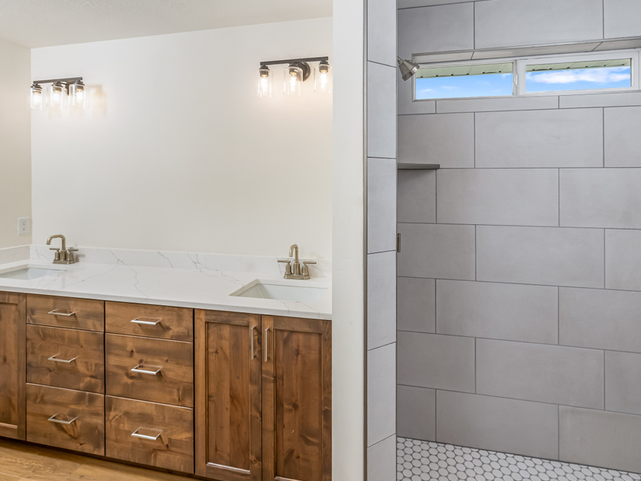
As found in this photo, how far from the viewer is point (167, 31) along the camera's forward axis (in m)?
2.47

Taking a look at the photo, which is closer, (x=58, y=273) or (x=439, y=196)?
(x=439, y=196)

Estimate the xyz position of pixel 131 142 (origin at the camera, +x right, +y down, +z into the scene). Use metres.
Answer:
(-1.19, -0.62, 2.64)

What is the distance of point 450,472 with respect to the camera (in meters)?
1.97

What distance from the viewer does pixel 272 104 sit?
2369mm

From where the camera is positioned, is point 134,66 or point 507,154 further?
point 134,66

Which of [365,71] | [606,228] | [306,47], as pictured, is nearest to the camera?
[365,71]

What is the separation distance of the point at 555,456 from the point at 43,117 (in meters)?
3.68

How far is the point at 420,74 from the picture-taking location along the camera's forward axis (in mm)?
2225

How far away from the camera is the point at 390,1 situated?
1.47 metres

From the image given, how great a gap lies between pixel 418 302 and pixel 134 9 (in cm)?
217

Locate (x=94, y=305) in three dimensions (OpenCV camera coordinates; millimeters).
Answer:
(-1050, 303, 1965)

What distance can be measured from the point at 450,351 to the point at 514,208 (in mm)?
818

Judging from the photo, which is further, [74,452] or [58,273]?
[58,273]

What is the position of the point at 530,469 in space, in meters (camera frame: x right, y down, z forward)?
(1.04, 1.13, 1.98)

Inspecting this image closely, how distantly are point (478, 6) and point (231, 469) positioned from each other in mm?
2491

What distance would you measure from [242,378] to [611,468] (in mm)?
1865

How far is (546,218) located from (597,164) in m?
0.34

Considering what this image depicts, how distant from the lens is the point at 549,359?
204 cm

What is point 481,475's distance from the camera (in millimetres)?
1952

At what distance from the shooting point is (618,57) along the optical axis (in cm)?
199

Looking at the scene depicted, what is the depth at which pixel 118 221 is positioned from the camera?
2.71 m

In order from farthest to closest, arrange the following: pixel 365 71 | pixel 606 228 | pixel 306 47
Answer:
pixel 306 47
pixel 606 228
pixel 365 71
